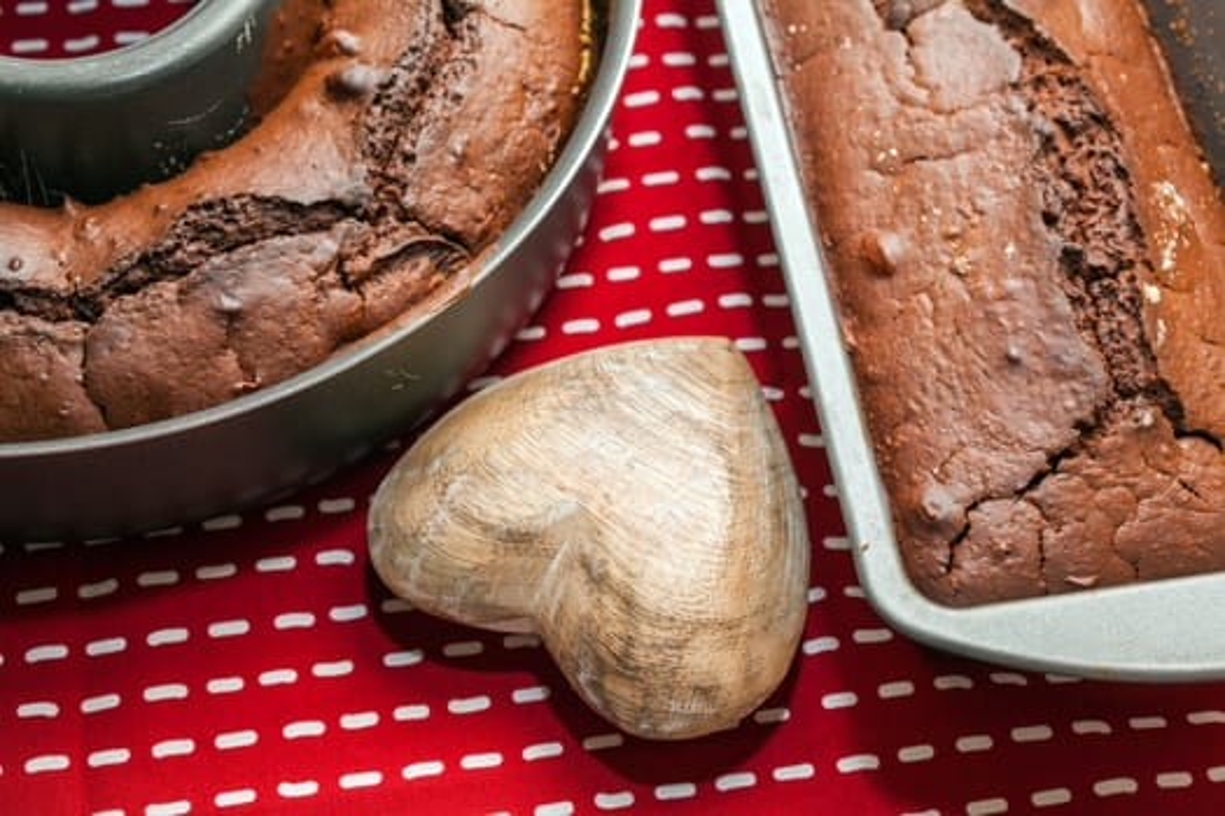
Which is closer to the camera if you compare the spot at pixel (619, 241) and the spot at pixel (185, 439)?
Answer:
The spot at pixel (185, 439).
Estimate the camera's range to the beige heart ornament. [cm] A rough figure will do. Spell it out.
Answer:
Fifty-five centimetres.
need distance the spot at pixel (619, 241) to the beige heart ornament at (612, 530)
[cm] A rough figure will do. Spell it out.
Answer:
Ten centimetres.
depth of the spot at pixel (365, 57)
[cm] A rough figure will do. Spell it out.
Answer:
Fifty-five centimetres.
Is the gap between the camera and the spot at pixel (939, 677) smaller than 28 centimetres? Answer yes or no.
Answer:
No.
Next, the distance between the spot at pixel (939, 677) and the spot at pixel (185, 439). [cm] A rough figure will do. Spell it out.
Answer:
Nineteen centimetres.
